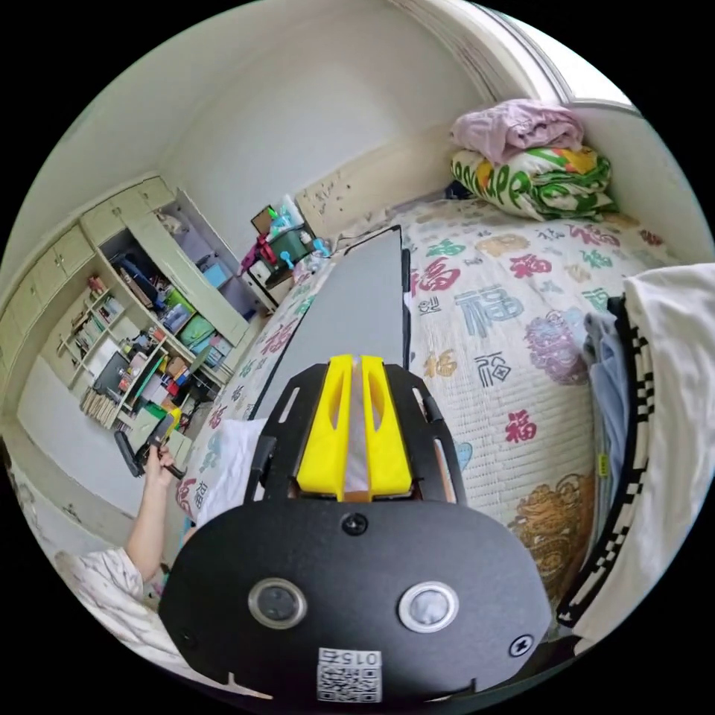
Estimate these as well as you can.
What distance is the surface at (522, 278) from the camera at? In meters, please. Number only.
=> 0.607
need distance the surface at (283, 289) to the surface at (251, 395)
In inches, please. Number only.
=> 88.1
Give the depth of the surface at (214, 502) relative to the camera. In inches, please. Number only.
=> 24.9
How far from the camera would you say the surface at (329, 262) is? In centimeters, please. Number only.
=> 204.2
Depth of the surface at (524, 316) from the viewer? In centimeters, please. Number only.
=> 51.3
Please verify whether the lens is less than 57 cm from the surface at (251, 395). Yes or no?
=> No.
